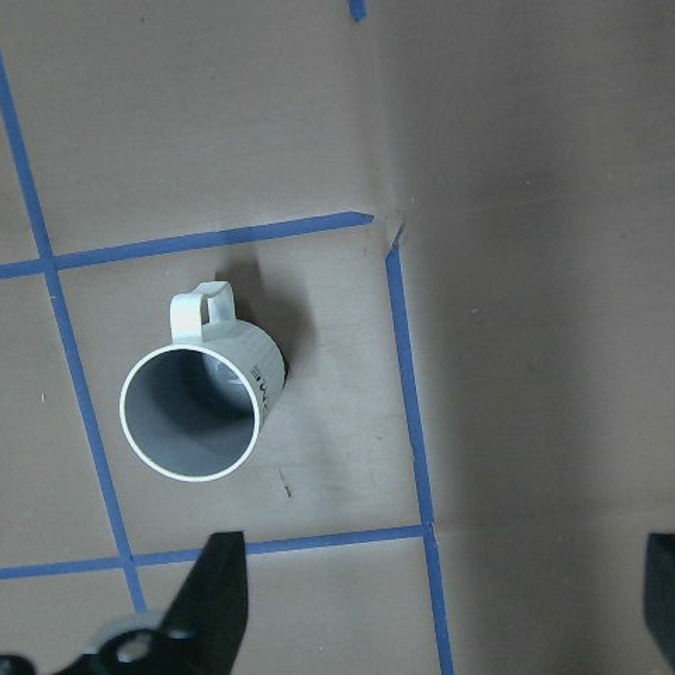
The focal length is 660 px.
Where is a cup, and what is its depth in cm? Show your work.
Position in the image: (197, 397)
Opposite edges: (156, 468), (244, 321)
Size in pixels = √((244 - 156)² + (468 - 321)²) = 171 px
Actual size ≈ 11.4 cm
Distance from the camera = focal length × actual size / size in pixels = 660 × 11.4 / 171 = 44.0 cm
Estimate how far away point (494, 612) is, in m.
0.52
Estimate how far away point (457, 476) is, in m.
0.49
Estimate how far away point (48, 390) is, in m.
0.48
